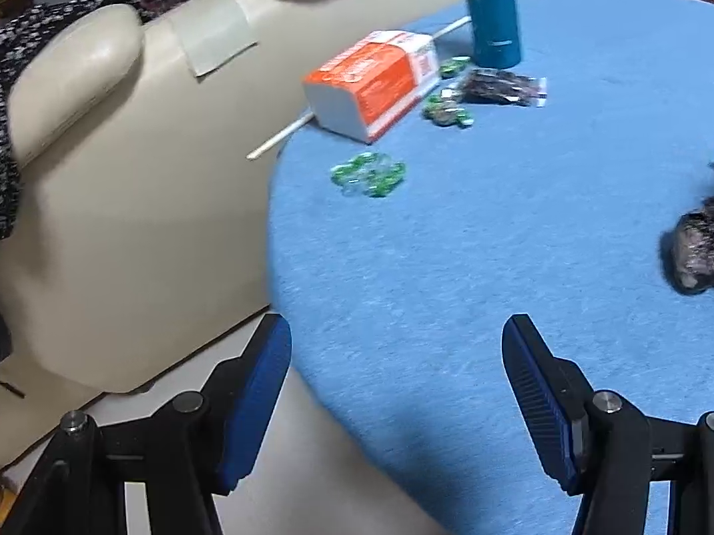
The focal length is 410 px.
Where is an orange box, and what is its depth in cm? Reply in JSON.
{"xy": [359, 94], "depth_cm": 38.5}
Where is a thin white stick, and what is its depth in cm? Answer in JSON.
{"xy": [285, 133], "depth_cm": 48.1}
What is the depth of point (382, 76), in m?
0.399
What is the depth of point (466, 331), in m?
0.263
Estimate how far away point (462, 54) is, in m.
0.519
